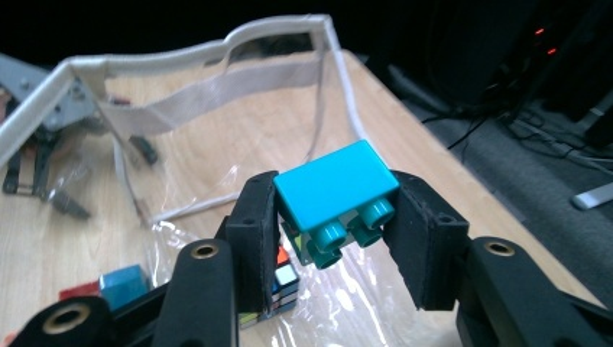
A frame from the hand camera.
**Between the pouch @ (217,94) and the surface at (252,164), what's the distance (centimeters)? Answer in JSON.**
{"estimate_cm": 16.9}

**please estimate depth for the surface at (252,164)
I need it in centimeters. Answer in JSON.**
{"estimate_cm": 41.2}

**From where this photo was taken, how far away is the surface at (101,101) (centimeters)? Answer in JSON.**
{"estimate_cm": 18.8}

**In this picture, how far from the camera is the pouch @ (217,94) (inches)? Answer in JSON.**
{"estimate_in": 9.9}

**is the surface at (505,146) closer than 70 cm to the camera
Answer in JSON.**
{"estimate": false}

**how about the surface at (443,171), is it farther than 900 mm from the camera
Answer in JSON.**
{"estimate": false}

